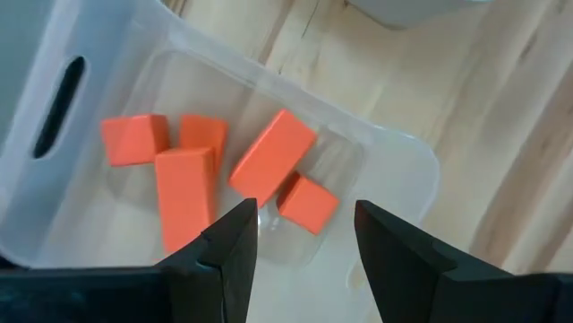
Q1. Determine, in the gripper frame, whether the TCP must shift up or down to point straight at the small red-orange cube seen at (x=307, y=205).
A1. down

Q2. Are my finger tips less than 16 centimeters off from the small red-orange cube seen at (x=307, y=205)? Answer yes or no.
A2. yes

